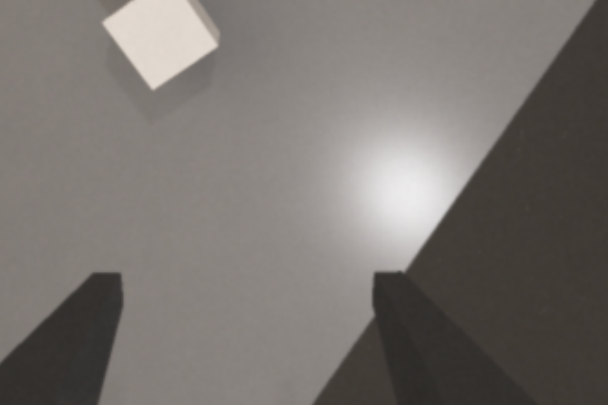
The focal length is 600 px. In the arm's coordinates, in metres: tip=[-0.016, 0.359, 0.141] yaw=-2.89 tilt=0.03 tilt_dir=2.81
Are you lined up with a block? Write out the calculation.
Block: pixel (164, 29)
Where the gripper would land: (240, 117)
Offset right in the picture ≈ -0.031 m
Offset up in the picture ≈ 0.047 m
Picture right, in the arm's axes = (cos(yaw), sin(yaw)) = (cos(-2.89), sin(-2.89)) = (-0.969, -0.249)
Picture up, in the arm's axes = (-sin(yaw), cos(yaw)) = (0.249, -0.969)
Move = offset right × picture right + offset up × picture up = -0.031 × (-0.969, -0.249) + 0.047 × (0.249, -0.969) = (0.042, -0.038) m
New position = tip + move = (-0.016, 0.359) + (0.042, -0.038) = (0.026, 0.321) m
Distance to move = √(0.042² + (-0.038)²) = 0.057 m
Lined up (within 0.02 m)? 0.057 ≥ 0.02, so no
